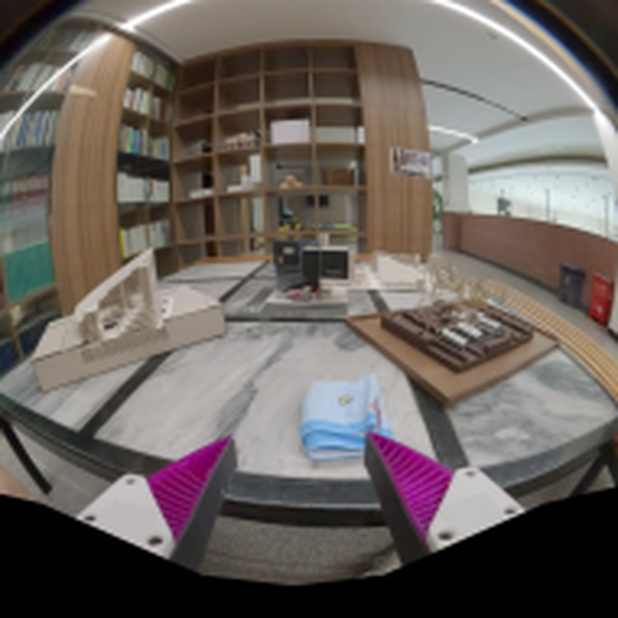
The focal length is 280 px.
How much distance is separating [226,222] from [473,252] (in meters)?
5.697

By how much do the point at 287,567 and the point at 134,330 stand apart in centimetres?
70.1

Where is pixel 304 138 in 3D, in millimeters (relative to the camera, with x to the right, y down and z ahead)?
(-28, -1892, 2735)

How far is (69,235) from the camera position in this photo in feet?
4.514

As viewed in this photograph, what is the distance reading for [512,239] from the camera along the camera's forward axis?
463.6 centimetres

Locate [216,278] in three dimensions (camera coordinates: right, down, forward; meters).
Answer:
(-0.507, -0.176, 1.506)

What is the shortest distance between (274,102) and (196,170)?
1.413 m

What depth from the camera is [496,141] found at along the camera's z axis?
4.585m

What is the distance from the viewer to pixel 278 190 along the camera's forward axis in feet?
9.246

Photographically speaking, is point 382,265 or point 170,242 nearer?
point 382,265

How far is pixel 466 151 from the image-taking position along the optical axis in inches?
223.26

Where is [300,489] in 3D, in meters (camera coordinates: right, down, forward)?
(-0.007, 0.219, 0.297)

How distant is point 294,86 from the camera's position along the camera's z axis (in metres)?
2.687

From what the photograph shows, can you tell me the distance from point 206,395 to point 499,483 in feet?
1.681

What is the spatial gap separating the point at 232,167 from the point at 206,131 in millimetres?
647

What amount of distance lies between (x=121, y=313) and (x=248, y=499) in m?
0.608

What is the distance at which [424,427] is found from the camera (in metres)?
0.396

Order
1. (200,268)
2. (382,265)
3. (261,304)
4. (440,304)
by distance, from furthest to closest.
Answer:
(200,268)
(382,265)
(261,304)
(440,304)

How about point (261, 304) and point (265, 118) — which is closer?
point (261, 304)

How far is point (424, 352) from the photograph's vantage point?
62.1 centimetres

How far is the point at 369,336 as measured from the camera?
0.689 metres

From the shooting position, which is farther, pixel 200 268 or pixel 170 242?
pixel 170 242

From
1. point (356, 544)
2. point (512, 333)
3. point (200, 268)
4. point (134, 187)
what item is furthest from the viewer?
point (134, 187)
